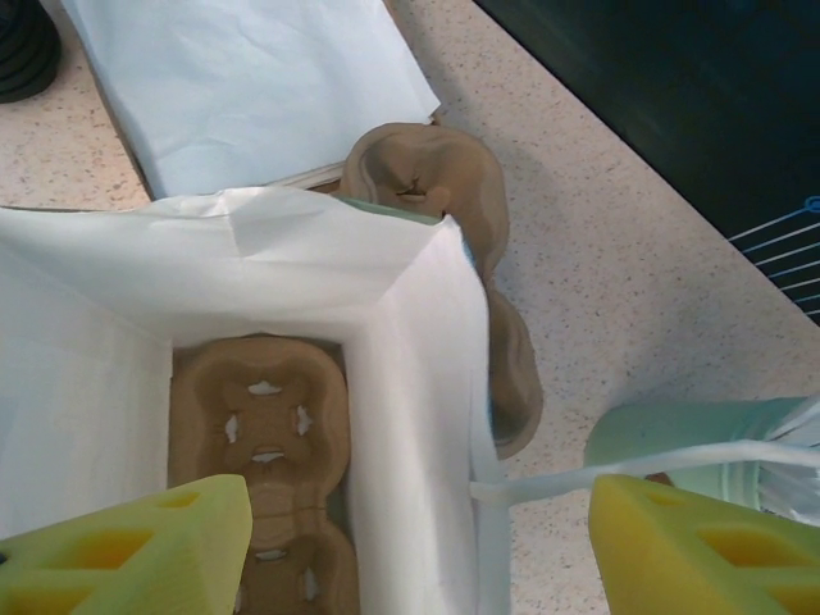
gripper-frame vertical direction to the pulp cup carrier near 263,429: Down.
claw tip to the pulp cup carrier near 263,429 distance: 272 millimetres.
